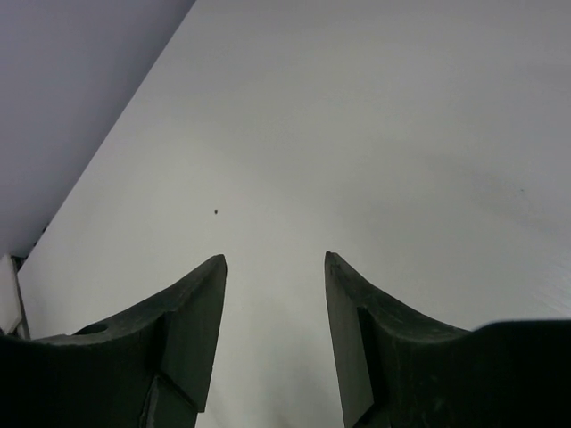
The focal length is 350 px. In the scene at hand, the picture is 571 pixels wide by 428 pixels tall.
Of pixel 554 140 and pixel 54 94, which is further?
pixel 54 94

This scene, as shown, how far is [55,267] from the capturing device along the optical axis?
49.9cm

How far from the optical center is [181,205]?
14.87 inches

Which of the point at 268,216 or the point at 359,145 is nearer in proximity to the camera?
the point at 359,145

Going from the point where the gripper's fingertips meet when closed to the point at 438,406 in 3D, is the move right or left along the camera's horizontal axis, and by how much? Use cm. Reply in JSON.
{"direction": "right", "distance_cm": 2.5}

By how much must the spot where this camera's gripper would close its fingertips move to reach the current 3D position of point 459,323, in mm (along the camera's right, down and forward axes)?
(100, 39, 43)

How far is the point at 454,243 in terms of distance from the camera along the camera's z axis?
0.208 metres

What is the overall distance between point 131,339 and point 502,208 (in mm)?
205

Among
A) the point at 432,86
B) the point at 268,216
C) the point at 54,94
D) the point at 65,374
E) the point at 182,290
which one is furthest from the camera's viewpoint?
the point at 54,94

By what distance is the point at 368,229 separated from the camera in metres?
0.243

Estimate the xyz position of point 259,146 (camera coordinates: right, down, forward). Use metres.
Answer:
(-0.027, -0.067, 0.340)

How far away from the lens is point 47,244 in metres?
0.544

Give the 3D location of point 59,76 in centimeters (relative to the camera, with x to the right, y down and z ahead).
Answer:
(-35.5, -21.9, 54.3)

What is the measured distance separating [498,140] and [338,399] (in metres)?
0.186

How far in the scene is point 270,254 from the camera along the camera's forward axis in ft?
0.933

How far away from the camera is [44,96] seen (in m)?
0.544

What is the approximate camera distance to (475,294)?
0.192 meters

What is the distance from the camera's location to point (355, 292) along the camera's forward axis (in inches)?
3.93

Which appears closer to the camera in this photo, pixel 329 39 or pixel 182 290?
pixel 182 290

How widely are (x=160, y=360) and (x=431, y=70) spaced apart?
0.267 metres

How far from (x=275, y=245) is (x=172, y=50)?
40.8 cm

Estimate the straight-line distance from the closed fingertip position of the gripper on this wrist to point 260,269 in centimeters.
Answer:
13.9

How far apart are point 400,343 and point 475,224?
17.7cm

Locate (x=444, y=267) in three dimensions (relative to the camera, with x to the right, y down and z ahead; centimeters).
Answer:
(9.3, 3.0, 20.6)

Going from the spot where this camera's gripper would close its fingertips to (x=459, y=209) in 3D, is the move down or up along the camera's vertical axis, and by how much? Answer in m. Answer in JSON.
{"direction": "up", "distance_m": 0.023}

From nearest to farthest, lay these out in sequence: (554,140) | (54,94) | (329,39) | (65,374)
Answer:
(65,374) → (554,140) → (329,39) → (54,94)

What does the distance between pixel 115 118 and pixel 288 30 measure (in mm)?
388
